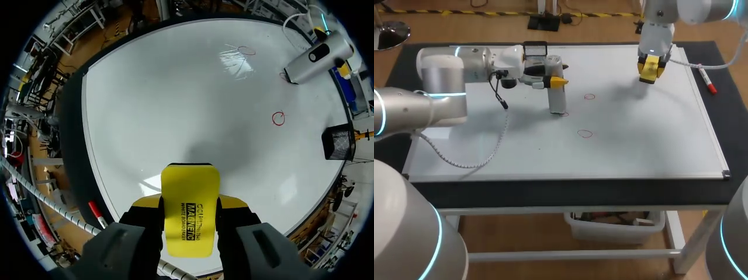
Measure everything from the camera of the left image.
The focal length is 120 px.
**Question:** Where along the depth axis is the yellow eraser near (x=190, y=186), counting from the camera, in millimeters? Roughly is fine. Leave out the unit.
**Answer:** 93

**Question:** How far away from the viewer does the point at (x=152, y=72) sit, in millimeters? Roughly is fine. Leave out the unit.
**Answer:** 192

**Question:** What's the depth to the point at (x=214, y=156), in millimeters? Roughly is fine. Leave out the unit.
**Answer:** 177

